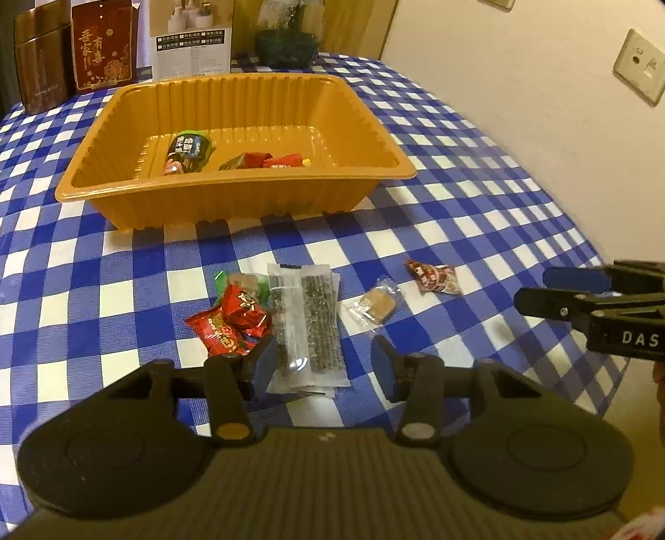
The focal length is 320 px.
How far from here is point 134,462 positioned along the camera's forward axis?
0.04 meters

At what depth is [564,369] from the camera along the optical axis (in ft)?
0.73

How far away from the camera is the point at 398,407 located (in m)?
0.18

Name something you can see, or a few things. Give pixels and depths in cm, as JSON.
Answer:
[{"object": "tan square biscuit", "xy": [372, 305], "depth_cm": 21.6}, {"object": "green-edged wrapper", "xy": [239, 280], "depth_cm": 20.4}, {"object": "orange ribbed plastic tray", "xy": [233, 199], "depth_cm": 22.4}, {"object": "white carton", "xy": [192, 42], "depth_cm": 36.1}, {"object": "dark red printed box", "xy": [104, 47], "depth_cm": 30.6}, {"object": "blue-and-white checked tablecloth", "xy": [462, 174], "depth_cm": 38.2}]

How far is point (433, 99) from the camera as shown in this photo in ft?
1.82

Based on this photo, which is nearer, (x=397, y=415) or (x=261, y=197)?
(x=397, y=415)

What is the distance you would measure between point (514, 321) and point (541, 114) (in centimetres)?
38.0

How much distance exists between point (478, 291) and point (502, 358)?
0.07 metres

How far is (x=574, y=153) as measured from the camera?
36.1 cm

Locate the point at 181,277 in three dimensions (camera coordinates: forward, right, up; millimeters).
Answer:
(210, -109, -6)

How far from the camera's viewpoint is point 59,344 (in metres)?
0.15

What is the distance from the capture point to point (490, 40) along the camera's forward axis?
40.9 centimetres

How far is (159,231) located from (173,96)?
18.1cm

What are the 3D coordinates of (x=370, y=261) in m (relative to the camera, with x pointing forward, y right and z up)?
(0.254, 0.030, 0.007)

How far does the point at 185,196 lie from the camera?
20.3 cm

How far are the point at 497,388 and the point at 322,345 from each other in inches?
4.51

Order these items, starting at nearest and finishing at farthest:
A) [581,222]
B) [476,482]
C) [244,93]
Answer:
[476,482] < [244,93] < [581,222]

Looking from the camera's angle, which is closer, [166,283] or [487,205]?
[166,283]
